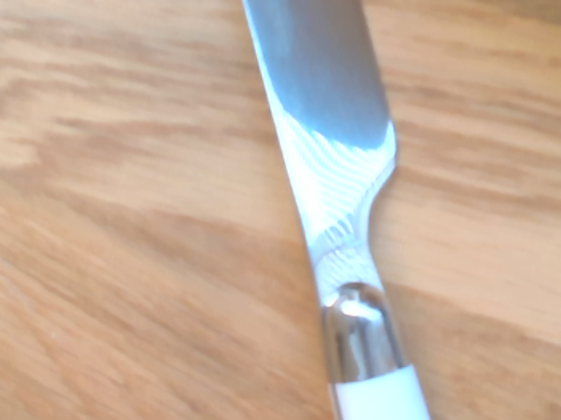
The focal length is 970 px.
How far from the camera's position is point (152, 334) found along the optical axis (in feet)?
0.515

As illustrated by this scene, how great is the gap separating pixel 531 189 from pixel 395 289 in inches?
1.07

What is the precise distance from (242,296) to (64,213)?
3.2 centimetres

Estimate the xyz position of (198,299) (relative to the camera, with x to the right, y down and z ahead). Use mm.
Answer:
(-13, 15, 157)

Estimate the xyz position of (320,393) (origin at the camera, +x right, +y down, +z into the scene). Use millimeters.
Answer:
(6, 30, 158)

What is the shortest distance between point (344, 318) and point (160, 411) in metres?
0.034

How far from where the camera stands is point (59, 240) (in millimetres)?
156

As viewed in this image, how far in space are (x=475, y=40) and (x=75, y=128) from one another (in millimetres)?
66

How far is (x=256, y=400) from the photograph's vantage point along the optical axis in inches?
6.20

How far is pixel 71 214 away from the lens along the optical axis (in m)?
0.156

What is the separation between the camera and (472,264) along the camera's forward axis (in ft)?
0.519

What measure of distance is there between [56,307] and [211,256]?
0.087 ft

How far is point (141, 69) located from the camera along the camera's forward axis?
0.511 feet

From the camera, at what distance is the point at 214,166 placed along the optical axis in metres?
0.156

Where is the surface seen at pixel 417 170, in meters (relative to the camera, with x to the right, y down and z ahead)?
(0.022, -0.006, 0.158)

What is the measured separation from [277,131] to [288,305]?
0.028 m

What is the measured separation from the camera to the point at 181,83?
0.156 metres

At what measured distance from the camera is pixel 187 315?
0.515 ft
